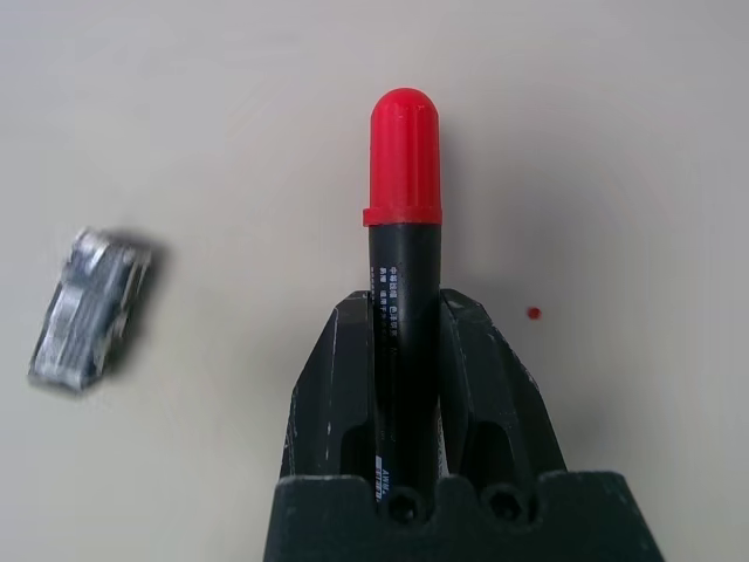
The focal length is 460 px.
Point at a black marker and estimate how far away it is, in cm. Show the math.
Pixel: (403, 151)
Edge pixels: (371, 295), (438, 295)
Apparent span = 438 - 371 = 67 px
Real span ≈ 1.6 cm
Depth = focal length · real span / apparent span = 460 · 1.6 / 67 = 11.0 cm
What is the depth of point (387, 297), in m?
0.109
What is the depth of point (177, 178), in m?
0.137
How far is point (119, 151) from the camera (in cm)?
13.5
